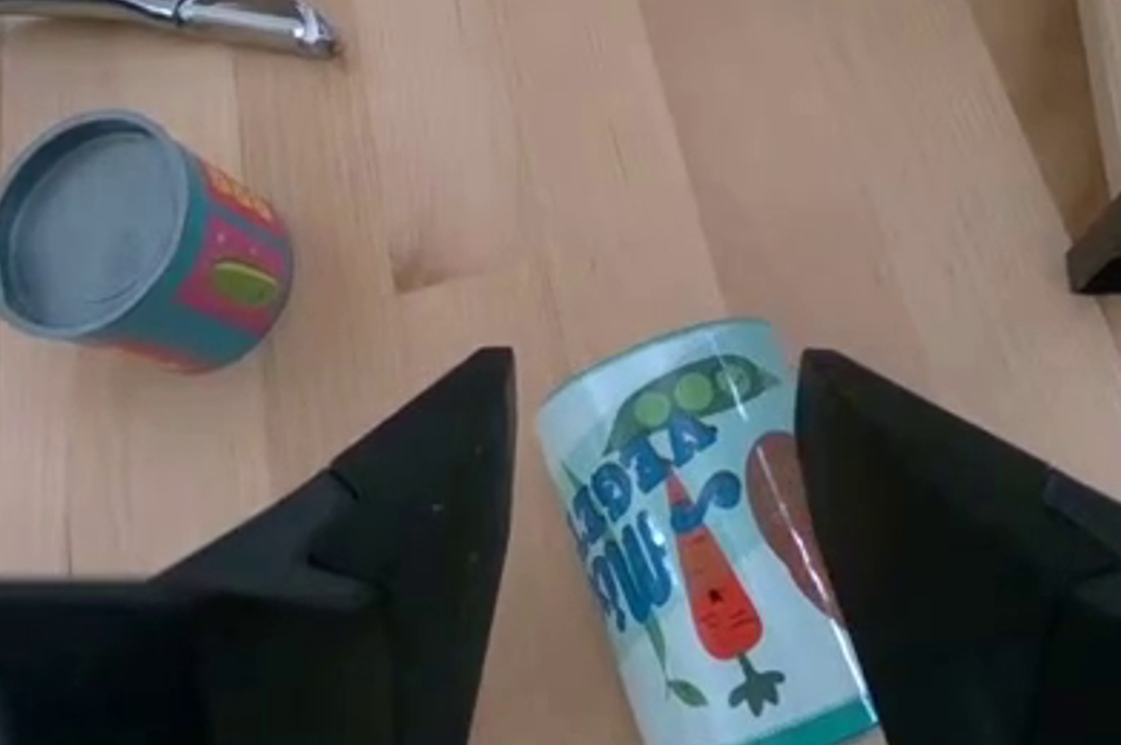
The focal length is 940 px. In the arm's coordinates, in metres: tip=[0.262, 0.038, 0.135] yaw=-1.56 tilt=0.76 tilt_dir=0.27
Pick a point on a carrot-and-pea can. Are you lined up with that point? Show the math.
Carrot-and-pea can: pixel (669, 425)
Going straight down, the gripper lands at: (736, 482)
Offset right in the picture: about -0.013 m
Offset up in the picture: about 0.012 m
Picture right, in the arm's axes = (cos(yaw), sin(yaw)) = (cos(-1.56), sin(-1.56)) = (0.011, -1.000)
Picture up, in the arm's axes = (-sin(yaw), cos(yaw)) = (1.000, 0.011)
Move = offset right * picture right + offset up * picture up = -0.013 * (0.011, -1.000) + 0.012 * (1.000, 0.011) = (0.012, 0.013) m
Goal = tip + move = (0.262, 0.038) + (0.012, 0.013) = (0.274, 0.051) m
Distance to move = sqrt(0.012^2 + 0.013^2) = 0.018 m
Lined up (within 0.02 m)? 0.018 < 0.02, so yes
